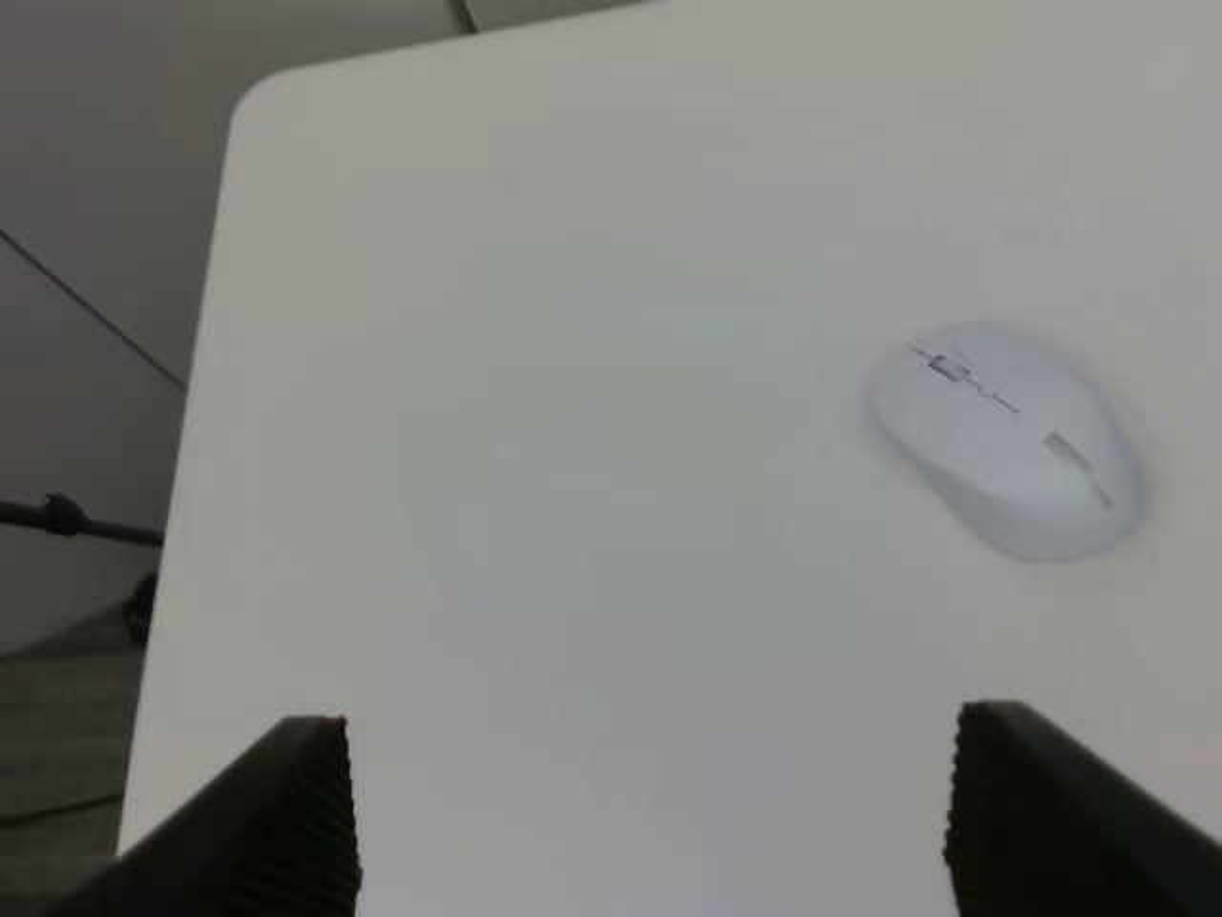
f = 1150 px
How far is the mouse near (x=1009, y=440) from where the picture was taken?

40 cm.

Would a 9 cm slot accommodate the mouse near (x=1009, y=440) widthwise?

Yes.

